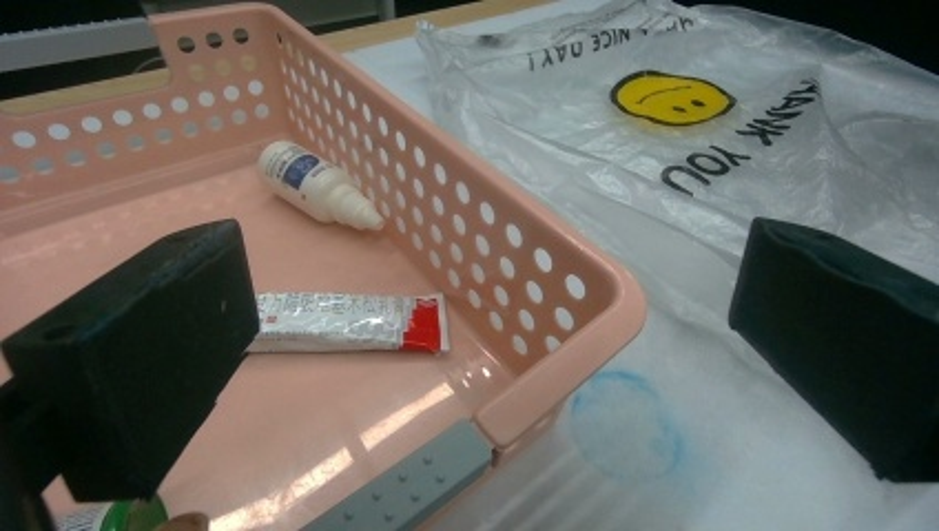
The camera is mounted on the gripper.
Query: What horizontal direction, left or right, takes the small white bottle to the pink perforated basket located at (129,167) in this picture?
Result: left
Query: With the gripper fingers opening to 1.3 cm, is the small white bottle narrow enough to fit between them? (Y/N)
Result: N.
